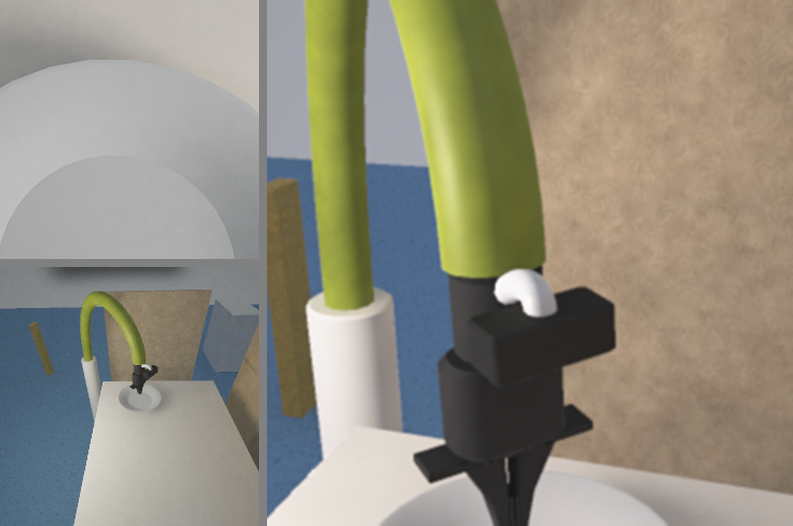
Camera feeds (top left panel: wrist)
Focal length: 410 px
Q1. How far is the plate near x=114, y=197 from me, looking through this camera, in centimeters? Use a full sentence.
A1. The z-distance from the camera to the plate near x=114, y=197 is 19.5 centimeters.

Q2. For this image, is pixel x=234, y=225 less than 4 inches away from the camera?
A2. no

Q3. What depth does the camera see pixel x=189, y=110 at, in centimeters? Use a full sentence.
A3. The z-distance from the camera to pixel x=189, y=110 is 17.7 centimeters.

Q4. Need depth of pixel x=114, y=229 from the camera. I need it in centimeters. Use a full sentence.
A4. The distance between the lens and pixel x=114, y=229 is 19.6 centimeters.

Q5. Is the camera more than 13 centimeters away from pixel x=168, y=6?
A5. yes

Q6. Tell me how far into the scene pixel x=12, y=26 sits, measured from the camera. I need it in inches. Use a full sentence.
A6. The depth of pixel x=12, y=26 is 7.9 inches.

